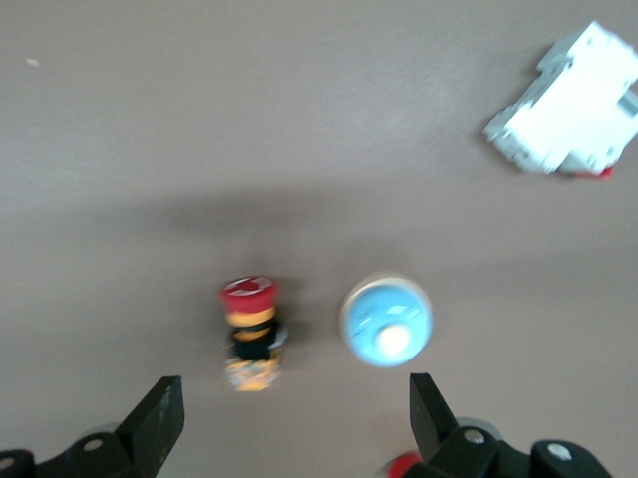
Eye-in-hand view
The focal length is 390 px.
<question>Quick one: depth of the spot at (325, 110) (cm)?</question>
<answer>Close to 26 centimetres.</answer>
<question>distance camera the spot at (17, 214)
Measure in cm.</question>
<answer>28 centimetres.</answer>
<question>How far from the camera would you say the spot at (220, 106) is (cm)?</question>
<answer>26 centimetres, roughly.</answer>
